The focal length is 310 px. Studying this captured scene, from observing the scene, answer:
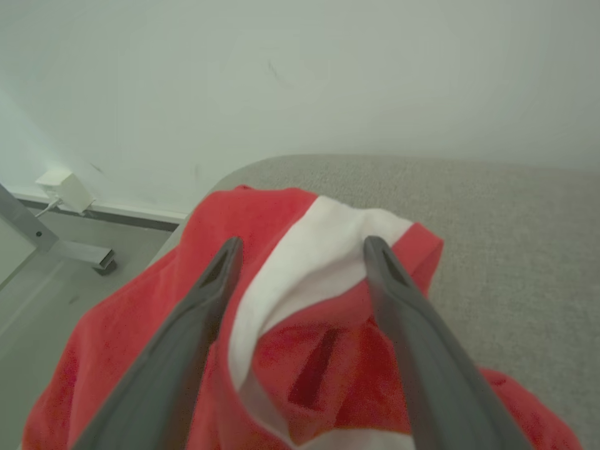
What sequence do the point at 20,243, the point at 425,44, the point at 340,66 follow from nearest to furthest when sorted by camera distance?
the point at 425,44, the point at 340,66, the point at 20,243

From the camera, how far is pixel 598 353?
0.124m

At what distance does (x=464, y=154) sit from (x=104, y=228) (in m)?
0.835

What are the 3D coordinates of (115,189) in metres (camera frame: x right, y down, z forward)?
(-0.401, -0.078, 0.659)

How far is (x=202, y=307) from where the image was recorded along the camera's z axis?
0.253 feet

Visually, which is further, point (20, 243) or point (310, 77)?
point (20, 243)

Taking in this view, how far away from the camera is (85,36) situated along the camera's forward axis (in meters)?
0.422

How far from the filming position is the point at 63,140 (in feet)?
1.968

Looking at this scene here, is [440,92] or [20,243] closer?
[440,92]

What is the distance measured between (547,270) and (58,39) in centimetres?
63.7

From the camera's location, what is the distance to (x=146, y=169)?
58.0 centimetres

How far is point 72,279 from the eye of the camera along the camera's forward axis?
2.381 ft

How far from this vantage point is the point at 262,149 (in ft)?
1.499

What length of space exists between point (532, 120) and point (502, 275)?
25.0cm

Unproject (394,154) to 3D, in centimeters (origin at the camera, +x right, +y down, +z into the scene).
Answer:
(12.2, -9.1, 39.5)

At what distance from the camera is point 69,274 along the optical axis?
73.9 centimetres

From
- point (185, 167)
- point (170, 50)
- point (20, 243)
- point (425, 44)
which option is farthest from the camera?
point (20, 243)

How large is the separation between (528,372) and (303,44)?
356 mm

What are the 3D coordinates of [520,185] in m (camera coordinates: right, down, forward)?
(0.160, -0.029, 0.217)

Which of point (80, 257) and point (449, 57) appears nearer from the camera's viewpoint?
point (449, 57)

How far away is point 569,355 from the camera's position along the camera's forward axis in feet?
0.411

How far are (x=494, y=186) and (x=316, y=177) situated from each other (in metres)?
0.138
